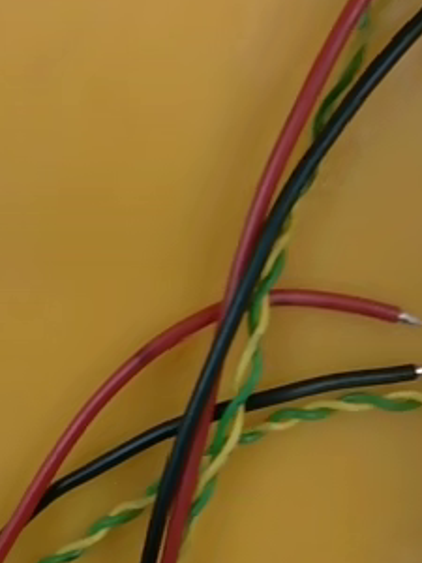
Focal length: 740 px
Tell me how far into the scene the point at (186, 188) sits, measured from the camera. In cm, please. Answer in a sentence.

The distance from the camera to the point at (186, 188) is 8.6 cm.

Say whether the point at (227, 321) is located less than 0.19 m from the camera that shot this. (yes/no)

Yes

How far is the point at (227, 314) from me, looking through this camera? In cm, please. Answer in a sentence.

In camera coordinates, the point at (227, 314) has a depth of 8.2 cm.

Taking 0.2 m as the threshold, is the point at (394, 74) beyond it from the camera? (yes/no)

No

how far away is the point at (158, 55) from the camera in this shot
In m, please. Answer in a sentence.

The point at (158, 55) appears at a camera distance of 0.084 m.

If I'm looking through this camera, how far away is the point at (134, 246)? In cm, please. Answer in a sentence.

The camera is separated from the point at (134, 246) by 8.6 cm.

